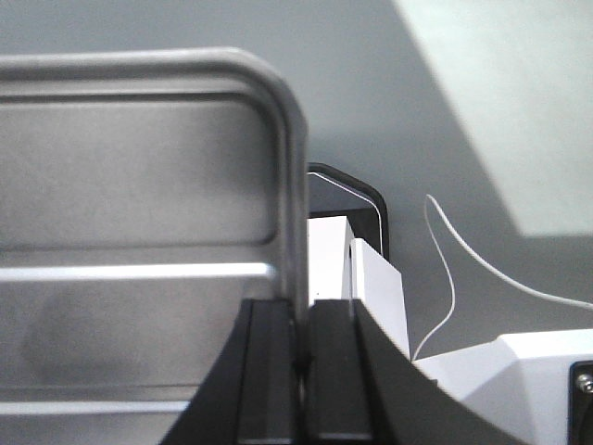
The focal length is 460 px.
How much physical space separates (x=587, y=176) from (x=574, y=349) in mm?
401

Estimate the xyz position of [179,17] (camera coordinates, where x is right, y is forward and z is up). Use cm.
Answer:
(-34.1, 134.1, 55.1)

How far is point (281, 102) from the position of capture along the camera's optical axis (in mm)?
116

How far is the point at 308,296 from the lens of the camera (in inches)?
5.09

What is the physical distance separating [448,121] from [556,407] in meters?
0.837

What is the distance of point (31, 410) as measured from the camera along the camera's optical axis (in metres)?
0.138

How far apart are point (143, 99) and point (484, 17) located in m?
1.310

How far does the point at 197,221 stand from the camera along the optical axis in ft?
0.376

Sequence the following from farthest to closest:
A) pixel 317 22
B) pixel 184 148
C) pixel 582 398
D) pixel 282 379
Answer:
pixel 317 22 → pixel 582 398 → pixel 184 148 → pixel 282 379

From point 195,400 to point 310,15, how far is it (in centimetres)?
128.2

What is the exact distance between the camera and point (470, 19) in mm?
1228

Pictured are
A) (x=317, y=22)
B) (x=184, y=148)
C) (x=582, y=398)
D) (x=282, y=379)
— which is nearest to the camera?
(x=282, y=379)

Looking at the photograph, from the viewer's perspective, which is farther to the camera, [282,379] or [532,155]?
[532,155]

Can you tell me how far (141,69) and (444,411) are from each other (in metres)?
0.099

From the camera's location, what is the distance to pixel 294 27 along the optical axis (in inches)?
44.27

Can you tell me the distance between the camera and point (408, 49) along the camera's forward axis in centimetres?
118.9

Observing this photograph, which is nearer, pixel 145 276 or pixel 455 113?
pixel 145 276

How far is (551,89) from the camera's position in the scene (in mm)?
1120

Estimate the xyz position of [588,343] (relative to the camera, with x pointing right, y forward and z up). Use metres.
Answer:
(0.199, 0.313, -0.094)

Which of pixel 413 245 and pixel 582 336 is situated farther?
pixel 413 245

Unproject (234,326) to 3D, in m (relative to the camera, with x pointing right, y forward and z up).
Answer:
(-0.014, 0.106, -0.028)

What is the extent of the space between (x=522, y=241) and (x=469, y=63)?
0.453m

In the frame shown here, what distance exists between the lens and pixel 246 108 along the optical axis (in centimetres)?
11.7
